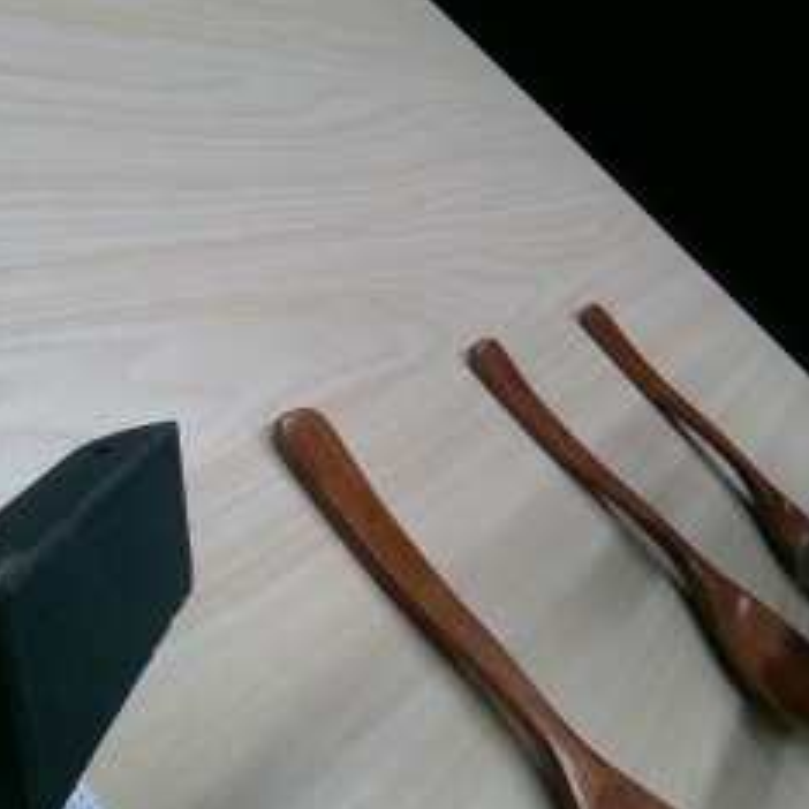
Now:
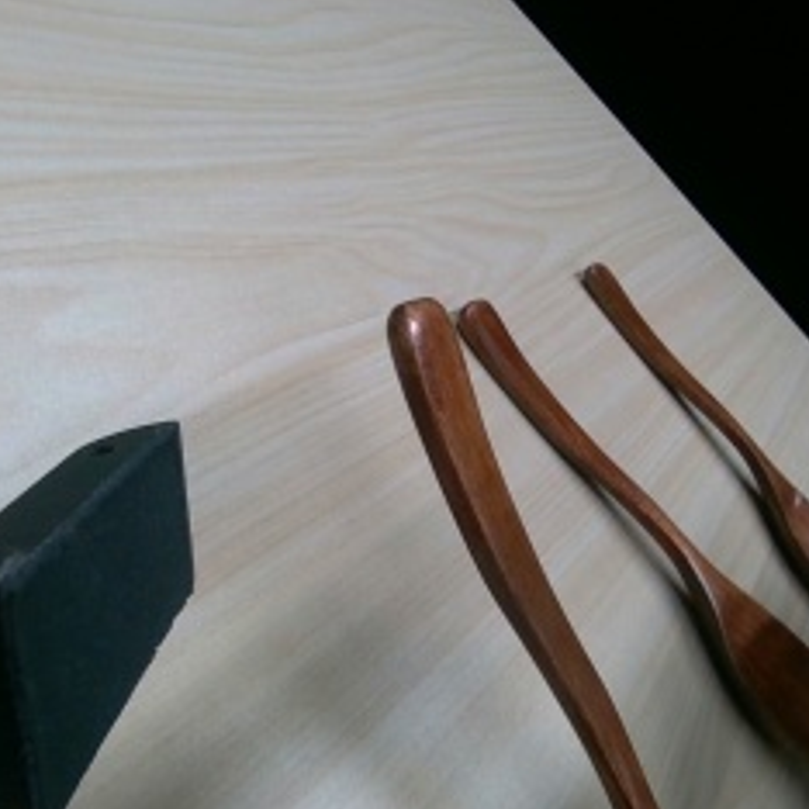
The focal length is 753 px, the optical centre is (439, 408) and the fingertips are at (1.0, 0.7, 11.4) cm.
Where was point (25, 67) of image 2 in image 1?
[103, 163]
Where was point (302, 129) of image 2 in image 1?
[327, 200]
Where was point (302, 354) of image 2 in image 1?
[339, 388]
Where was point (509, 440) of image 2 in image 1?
[519, 457]
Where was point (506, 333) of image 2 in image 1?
[513, 366]
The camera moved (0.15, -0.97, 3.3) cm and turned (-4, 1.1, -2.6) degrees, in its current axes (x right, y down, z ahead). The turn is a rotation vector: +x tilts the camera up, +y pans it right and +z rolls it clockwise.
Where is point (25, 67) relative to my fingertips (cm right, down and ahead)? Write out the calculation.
Match in image 1: (103, 163)
Lens distortion: small
With the camera's turn undone = (103, 163) rotated by (4, -1.1, 2.6) degrees = (89, 85)
Disparity in x = 89 − 25 = 64 px
Pixels from centre = 89 − 439 = -350 px
Depth = (focal length × move right − pixels from centre × move ahead) / disparity = (753 × 0.15 − (-350) × 3.3) / 64 = (112.95 − (-1155)) / 64 = 1267.95 / 64 = 19.8 cm
Right of the camera ≈ -11.0 cm
Down from the camera ≈ -9.1 cm
From the fingertips = (right, down, depth) − fingertips = (-11.0, -9.1, 19.8) − (1.0, 0.7, 11.4) = (-12.0, -9.8, 8.4) cm
Between the fingers? no
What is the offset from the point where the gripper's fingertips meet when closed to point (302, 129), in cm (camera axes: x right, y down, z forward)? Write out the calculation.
Match in image 1: (327, 200)
Lens distortion: small
With the camera's turn undone = (327, 200) rotated by (4, -1.1, 2.6) degrees = (321, 136)
Disparity in x = 321 − 302 = 19 px
Pixels from centre = 321 − 439 = -118 px
Depth = (focal length × move right − pixels from centre × move ahead) / disparity = (753 × 0.15 − (-118) × 3.3) / 19 = (112.95 − (-389.4)) / 19 = 502.35 / 19 = 26.4 cm
Right of the camera = (x − centre x) × depth / focal length = (302 − 439) × 26.4 / 753 = -4.8 cm
Down from the camera = (y − centre y) × depth / focal length = (129 − 408) × 26.4 / 753 = -9.8 cm
From the fingertips = (right, down, depth) − fingertips = (-4.8, -9.8, 26.4) − (1.0, 0.7, 11.4) = (-5.8, -10.5, 15.0) cm
Between the fingers? no
